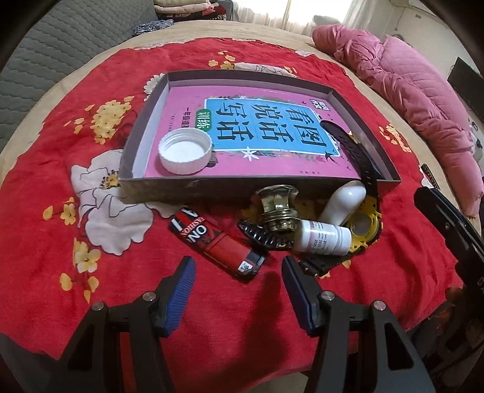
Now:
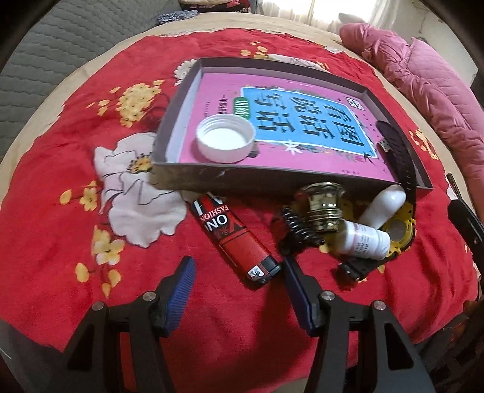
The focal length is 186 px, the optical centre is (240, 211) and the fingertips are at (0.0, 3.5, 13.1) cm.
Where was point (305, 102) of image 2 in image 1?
[267, 108]
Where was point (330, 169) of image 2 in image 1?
[288, 172]
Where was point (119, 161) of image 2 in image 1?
[93, 178]
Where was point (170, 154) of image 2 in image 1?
[135, 170]
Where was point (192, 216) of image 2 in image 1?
[157, 224]
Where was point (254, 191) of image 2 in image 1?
[214, 199]
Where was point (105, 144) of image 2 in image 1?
[81, 162]
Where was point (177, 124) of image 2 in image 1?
[143, 140]
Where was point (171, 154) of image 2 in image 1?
[136, 170]
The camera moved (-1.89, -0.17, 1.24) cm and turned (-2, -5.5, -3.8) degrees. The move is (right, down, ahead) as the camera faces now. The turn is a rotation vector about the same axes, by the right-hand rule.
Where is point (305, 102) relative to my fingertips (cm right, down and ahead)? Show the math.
Match in image 1: (267, 108)
Lens distortion: too large to triangulate
Depth by eye ≈ 21.0 cm
Right of the camera ≈ 8.9 cm
Down from the camera ≈ -14.8 cm
Offset = (right, down, depth) − fingertips = (8.9, -14.8, 21.0) − (0.0, 3.5, 13.1) = (8.9, -18.3, 7.9) cm
Between the fingers? no
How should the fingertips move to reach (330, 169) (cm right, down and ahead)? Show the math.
Match in image 1: (288, 172)
Lens distortion: too large to triangulate
Depth by eye ≈ 16.1 cm
Right of the camera ≈ 8.7 cm
Down from the camera ≈ -4.0 cm
Offset = (right, down, depth) − fingertips = (8.7, -4.0, 16.1) − (0.0, 3.5, 13.1) = (8.7, -7.5, 3.0) cm
Between the fingers? no
